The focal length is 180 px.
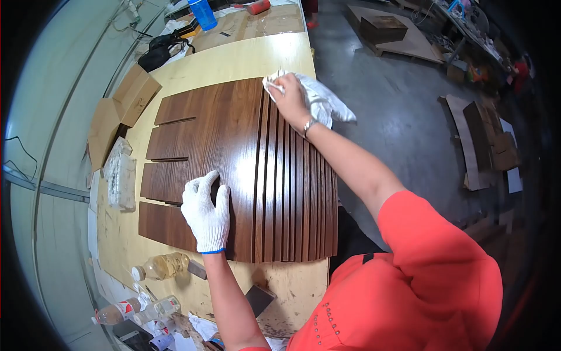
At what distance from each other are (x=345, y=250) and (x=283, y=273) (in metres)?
0.310

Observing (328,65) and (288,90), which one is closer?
(288,90)

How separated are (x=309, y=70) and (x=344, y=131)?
3.027 ft

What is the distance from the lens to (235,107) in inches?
15.29

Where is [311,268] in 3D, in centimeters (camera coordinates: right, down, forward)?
(8.6, 26.1, 42.8)

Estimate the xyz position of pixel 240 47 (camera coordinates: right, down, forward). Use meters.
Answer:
(-0.174, -0.548, 0.651)

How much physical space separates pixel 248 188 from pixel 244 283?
311 millimetres

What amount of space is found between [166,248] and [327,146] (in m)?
0.611

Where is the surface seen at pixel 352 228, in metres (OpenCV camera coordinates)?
(0.342, 0.271, 0.763)

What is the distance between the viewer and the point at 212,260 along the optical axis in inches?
10.56

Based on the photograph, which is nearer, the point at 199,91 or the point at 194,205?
the point at 194,205

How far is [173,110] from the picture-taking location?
423 millimetres

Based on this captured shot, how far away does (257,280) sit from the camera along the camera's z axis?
1.437 feet

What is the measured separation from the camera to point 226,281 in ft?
0.870

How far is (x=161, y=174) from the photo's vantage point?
0.384 m

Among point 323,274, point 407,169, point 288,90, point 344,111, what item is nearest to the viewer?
point 288,90

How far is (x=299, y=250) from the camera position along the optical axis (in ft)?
1.208

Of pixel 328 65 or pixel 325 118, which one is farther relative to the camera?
pixel 328 65

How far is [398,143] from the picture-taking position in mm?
1293

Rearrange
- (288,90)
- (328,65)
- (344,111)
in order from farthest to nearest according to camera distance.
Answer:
1. (328,65)
2. (344,111)
3. (288,90)

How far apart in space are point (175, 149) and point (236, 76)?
0.393 metres

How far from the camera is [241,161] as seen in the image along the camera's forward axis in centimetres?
35.6

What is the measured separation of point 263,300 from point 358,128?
4.583ft
